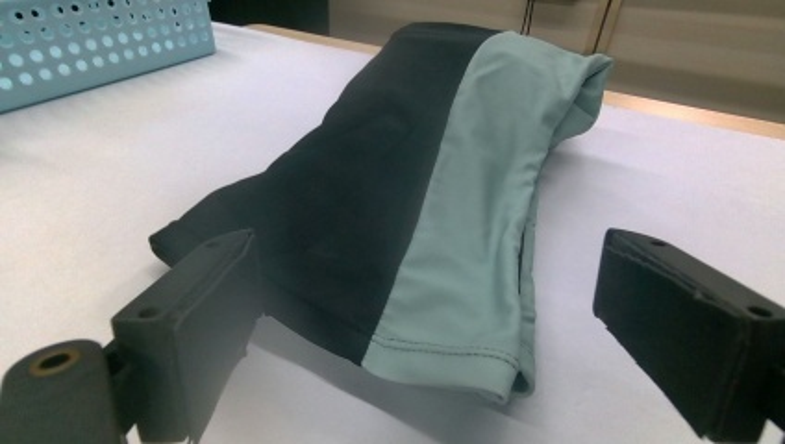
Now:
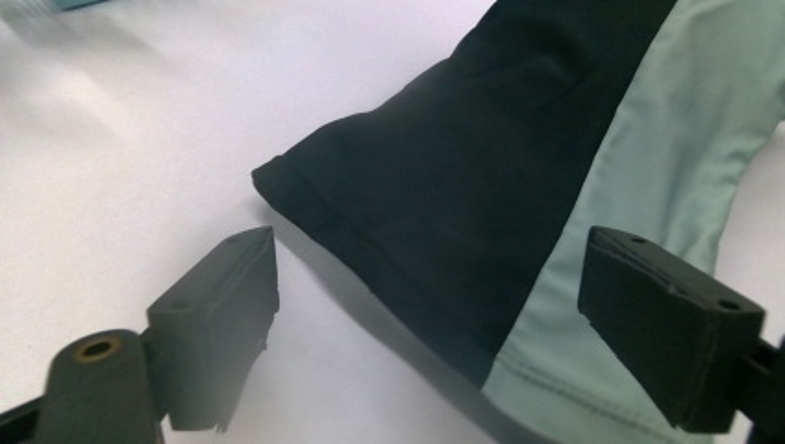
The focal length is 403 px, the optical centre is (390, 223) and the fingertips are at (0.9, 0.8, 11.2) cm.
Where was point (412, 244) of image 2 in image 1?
[295, 269]
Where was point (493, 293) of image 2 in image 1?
[364, 292]
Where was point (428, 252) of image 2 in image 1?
[309, 273]
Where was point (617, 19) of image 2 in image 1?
[429, 85]
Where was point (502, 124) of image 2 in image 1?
[359, 169]
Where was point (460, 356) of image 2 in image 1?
[341, 344]
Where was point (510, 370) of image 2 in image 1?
[382, 346]
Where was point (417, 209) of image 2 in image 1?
[297, 243]
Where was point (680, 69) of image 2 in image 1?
[475, 113]
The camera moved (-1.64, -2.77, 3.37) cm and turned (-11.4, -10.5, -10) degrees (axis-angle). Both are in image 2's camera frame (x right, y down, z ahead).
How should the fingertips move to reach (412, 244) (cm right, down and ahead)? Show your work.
In image 1: (295, 269)
Lens distortion: small
Corrected for the turn = (295, 269) rotated by (11.4, 10.5, 10) degrees = (371, 178)
Shift in y = 178 - 244 = -66 px
Pixels from centre = 178 - 223 = -45 px
Depth = (focal length * move down - pixels from centre * move ahead) / shift = (403 * (-2.77) - (-45) * 3.37) / (-66) = (-1116.31 - (-151.65)) / (-66) = -964.66 / (-66) = 14.6 cm
Right of the camera = (x - centre x) * depth / focal length = (412 - 390) * 14.6 / 403 = 0.8 cm
Down from the camera = (y - centre y) * depth / focal length = (244 - 223) * 14.6 / 403 = 0.8 cm
From the fingertips = (right, down, depth) - fingertips = (0.8, 0.8, 14.6) - (0.9, 0.8, 11.2) = (-0.1, 0.0, 3.4) cm
Between the fingers? no
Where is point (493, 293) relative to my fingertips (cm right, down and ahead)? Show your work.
In image 1: (364, 292)
Lens distortion: small
Corrected for the turn = (364, 292) rotated by (11.4, 10.5, 10) degrees = (433, 212)
Shift in y = 212 - 293 = -81 px
Pixels from centre = 212 - 223 = -11 px
Depth = (focal length * move down - pixels from centre * move ahead) / shift = (403 * (-2.77) - (-11) * 3.37) / (-81) = (-1116.31 - (-37.07)) / (-81) = -1079.24 / (-81) = 13.3 cm
Right of the camera = (x - centre x) * depth / focal length = (493 - 390) * 13.3 / 403 = 3.4 cm
Down from the camera = (y - centre y) * depth / focal length = (293 - 223) * 13.3 / 403 = 2.3 cm
From the fingertips = (right, down, depth) - fingertips = (3.4, 2.3, 13.3) - (0.9, 0.8, 11.2) = (2.5, 1.5, 2.1) cm
Between the fingers? no
